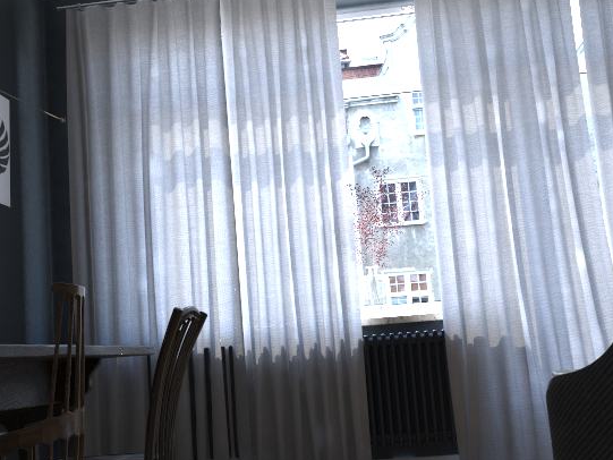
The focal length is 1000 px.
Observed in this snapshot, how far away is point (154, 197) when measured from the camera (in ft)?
18.7

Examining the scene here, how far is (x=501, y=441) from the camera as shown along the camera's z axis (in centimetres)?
521

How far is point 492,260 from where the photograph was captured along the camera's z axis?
5.36m

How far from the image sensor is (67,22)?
5820mm

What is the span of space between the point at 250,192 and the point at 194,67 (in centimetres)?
83

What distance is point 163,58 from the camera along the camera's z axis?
573 centimetres

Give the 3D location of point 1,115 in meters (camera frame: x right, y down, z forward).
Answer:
(-1.56, -0.59, 5.08)

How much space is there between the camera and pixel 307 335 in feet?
17.8

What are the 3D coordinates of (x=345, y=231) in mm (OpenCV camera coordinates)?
(208, 8, 5461)

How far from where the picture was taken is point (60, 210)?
5.90m

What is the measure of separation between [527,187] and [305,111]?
1272 mm

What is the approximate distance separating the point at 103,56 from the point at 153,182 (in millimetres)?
808

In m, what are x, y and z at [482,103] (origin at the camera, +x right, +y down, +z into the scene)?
(0.96, -0.69, 5.47)

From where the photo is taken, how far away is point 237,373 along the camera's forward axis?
5.47m

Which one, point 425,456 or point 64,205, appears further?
point 64,205

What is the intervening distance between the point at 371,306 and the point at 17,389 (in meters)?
2.94

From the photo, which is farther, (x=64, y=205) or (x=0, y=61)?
(x=64, y=205)

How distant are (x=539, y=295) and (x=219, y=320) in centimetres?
173

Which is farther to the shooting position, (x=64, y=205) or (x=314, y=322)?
(x=64, y=205)

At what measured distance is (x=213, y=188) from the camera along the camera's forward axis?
565 cm

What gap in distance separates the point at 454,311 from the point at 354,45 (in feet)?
5.70
